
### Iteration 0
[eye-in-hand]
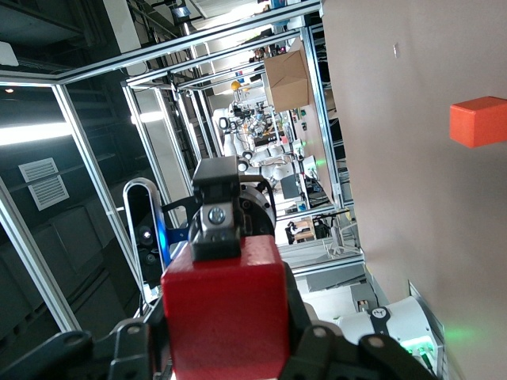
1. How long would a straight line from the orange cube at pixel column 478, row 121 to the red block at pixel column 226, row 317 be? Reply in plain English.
The orange cube at pixel column 478, row 121 and the red block at pixel column 226, row 317 sit about 40.7cm from each other.
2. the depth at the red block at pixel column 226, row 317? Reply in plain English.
Measured from the camera, the red block at pixel column 226, row 317 is 11.8cm away.
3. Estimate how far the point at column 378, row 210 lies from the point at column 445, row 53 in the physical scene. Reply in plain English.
The distance separating the point at column 445, row 53 and the point at column 378, row 210 is roughly 66.1cm.
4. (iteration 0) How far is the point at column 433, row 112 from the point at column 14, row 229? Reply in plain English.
From the point at column 433, row 112 to the point at column 14, row 229 it is 117.2cm.
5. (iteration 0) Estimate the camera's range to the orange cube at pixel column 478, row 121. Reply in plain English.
The camera sees the orange cube at pixel column 478, row 121 at a depth of 37.4cm.

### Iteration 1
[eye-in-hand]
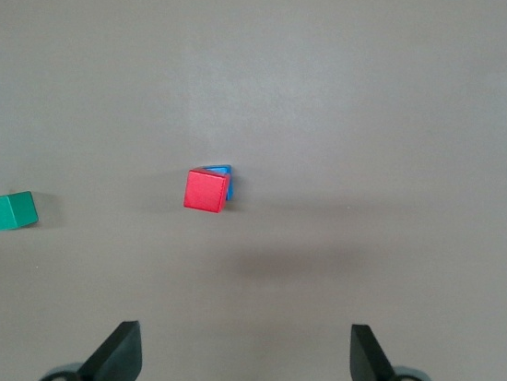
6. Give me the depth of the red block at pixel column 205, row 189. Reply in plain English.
The distance between the lens and the red block at pixel column 205, row 189 is 46.2cm.
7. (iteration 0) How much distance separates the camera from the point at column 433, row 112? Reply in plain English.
The camera is separated from the point at column 433, row 112 by 55.1cm.
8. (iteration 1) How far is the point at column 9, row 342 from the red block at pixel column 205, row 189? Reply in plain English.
The point at column 9, row 342 and the red block at pixel column 205, row 189 are 47.1cm apart.
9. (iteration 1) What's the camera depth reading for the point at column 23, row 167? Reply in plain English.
In camera coordinates, the point at column 23, row 167 has a depth of 57.9cm.
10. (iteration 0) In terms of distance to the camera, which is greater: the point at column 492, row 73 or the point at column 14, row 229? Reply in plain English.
Between the point at column 492, row 73 and the point at column 14, row 229, the greater distance from the camera belongs to the point at column 14, row 229.
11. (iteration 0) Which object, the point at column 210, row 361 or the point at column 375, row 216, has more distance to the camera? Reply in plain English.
Between the point at column 210, row 361 and the point at column 375, row 216, the one lying at greater depth is the point at column 375, row 216.
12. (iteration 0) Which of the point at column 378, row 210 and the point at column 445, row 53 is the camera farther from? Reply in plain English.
From the camera's viewpoint, the farther of the point at column 378, row 210 and the point at column 445, row 53 is the point at column 378, row 210.
